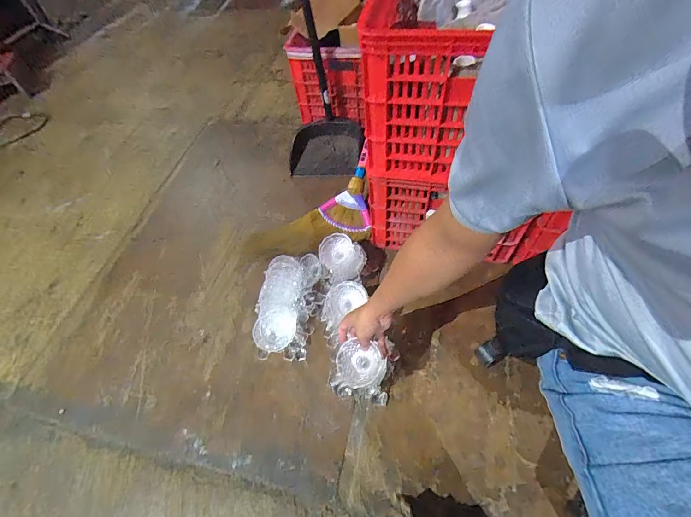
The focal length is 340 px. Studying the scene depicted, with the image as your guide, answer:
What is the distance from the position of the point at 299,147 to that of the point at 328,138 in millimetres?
121

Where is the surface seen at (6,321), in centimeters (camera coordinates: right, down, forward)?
(-100.8, 18.6, 99.0)

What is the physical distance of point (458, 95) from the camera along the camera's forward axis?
56.4 cm

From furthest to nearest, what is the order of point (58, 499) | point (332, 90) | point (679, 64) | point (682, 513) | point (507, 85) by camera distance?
point (332, 90) → point (58, 499) → point (682, 513) → point (507, 85) → point (679, 64)

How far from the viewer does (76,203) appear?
3.976 feet

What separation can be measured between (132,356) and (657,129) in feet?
3.643

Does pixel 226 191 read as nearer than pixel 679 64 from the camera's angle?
No

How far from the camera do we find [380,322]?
2.156 ft

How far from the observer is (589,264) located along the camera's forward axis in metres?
0.330

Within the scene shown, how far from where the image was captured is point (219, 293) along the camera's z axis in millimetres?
986

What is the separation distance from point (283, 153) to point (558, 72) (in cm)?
131.8

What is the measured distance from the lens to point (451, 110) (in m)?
0.639

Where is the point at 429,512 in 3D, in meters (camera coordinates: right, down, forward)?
(0.168, 0.508, 0.681)

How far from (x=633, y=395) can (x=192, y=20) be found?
2748 mm

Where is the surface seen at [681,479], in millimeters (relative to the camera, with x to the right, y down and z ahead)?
(262, 174, 269)

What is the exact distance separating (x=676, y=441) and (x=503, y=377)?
555 mm

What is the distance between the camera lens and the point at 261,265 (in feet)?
3.387

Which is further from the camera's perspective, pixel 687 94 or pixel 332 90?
pixel 332 90

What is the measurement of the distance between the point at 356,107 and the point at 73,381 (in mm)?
1265

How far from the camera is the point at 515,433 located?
2.458 ft

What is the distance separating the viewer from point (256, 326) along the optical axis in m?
0.872

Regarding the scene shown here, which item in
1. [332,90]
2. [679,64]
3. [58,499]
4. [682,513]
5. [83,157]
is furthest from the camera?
[83,157]
